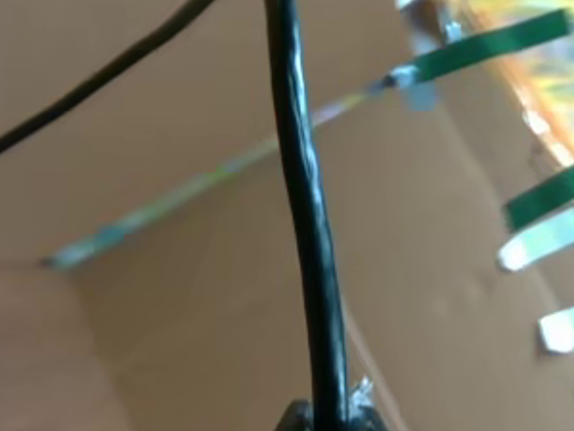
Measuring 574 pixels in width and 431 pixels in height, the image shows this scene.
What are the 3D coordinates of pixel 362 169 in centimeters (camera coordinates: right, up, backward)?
(12.6, 7.6, -101.8)

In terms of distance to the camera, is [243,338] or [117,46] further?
[243,338]

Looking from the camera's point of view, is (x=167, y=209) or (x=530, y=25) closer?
(x=530, y=25)

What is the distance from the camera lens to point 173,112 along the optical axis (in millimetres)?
833

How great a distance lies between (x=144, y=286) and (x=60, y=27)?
25.30 inches

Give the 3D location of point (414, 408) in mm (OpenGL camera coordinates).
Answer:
(195, -294, -936)

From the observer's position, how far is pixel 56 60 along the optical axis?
24.71 inches

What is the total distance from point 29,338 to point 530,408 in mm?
773

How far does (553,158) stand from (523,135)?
0.058m

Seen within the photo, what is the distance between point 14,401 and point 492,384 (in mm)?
690

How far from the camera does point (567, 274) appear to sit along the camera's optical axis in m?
0.881

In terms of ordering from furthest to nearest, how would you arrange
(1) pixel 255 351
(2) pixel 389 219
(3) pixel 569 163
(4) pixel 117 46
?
(1) pixel 255 351 > (2) pixel 389 219 > (3) pixel 569 163 > (4) pixel 117 46

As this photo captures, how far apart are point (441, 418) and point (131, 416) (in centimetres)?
55.1

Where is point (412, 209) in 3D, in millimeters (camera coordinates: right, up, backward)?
(201, 9, -980)

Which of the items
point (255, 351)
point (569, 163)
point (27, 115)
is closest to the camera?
point (27, 115)

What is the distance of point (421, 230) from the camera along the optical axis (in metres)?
0.969

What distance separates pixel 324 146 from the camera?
105.0 cm

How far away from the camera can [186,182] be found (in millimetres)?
1098

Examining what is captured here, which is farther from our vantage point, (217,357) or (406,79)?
(217,357)

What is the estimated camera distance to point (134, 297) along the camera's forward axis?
1155 mm

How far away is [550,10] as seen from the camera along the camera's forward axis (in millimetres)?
943

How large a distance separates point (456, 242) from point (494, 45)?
32.1 centimetres

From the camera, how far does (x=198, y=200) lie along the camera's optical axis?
113.9cm
